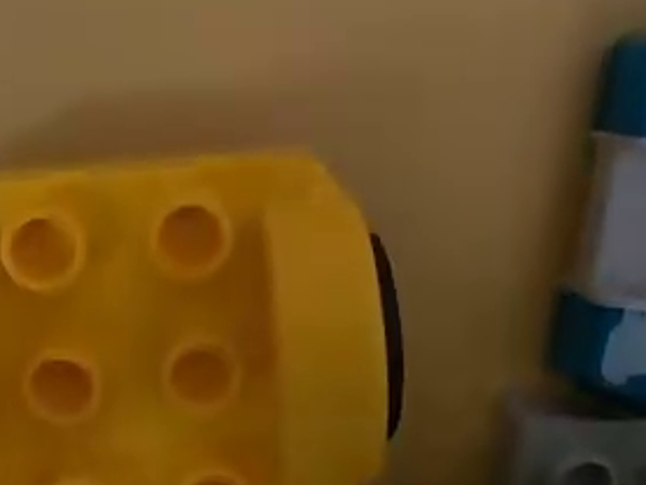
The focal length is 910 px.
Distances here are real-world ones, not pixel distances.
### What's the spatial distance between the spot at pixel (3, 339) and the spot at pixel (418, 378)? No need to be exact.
Roughly 6 cm

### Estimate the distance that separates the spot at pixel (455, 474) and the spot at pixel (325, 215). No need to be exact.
Roughly 6 cm

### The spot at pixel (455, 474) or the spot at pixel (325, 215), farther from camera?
The spot at pixel (455, 474)

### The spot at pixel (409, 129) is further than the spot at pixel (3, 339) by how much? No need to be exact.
Roughly 3 cm

